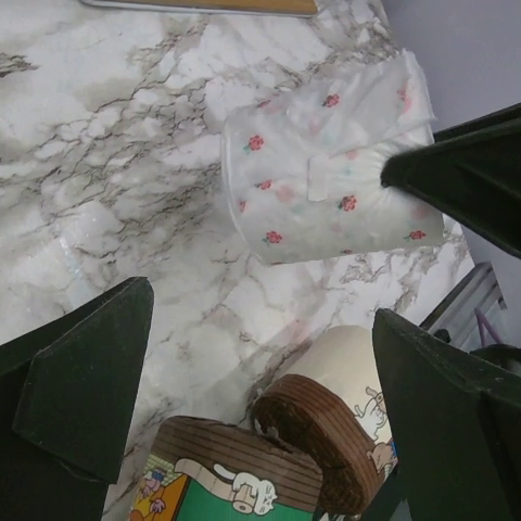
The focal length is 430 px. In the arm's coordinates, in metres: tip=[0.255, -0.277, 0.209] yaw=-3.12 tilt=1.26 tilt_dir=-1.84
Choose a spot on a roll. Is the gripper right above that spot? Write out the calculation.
Roll: at (325, 407)
Spot straight below the gripper: (83, 351)
Gap right in the image ≈ 0.146 m
Gap up in the image ≈ -0.039 m
Image right, in the arm's axes = (cos(yaw), sin(yaw)) = (cos(-3.12), sin(-3.12)) = (-1.000, -0.022)
Image up, in the arm's axes = (-sin(yaw), cos(yaw)) = (0.022, -1.000)
Move = gap right × image right + gap up × image up = 0.146 × (-1.000, -0.022) + (-0.039) × (0.022, -1.000) = (-0.147, 0.036) m
New position = tip + move = (0.255, -0.277) + (-0.147, 0.036) = (0.108, -0.241) m
Length of the move = √((-0.147)² + 0.036²) = 0.151 m
Lined up (within 0.02 m)? 0.151 ≥ 0.02, so no
